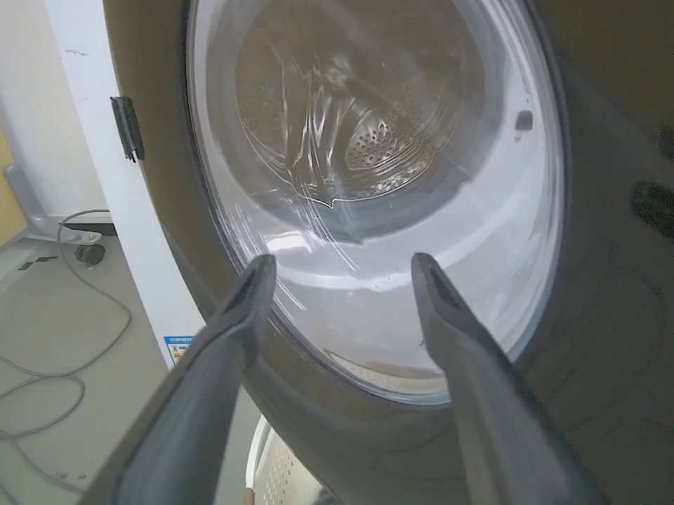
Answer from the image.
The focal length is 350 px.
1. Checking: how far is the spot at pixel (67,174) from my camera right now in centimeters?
91.6 centimetres
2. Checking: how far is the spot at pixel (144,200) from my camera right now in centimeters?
41.3 centimetres
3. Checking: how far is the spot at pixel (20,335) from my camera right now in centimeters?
73.1 centimetres
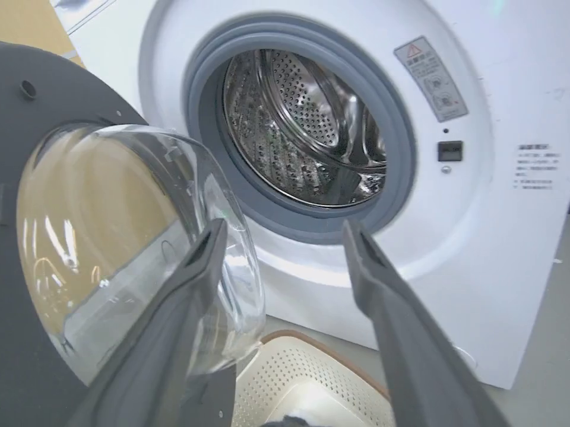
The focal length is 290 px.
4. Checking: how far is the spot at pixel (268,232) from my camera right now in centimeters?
54.7 centimetres
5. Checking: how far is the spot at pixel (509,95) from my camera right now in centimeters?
22.0 centimetres
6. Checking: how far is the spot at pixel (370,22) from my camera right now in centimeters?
24.7 centimetres
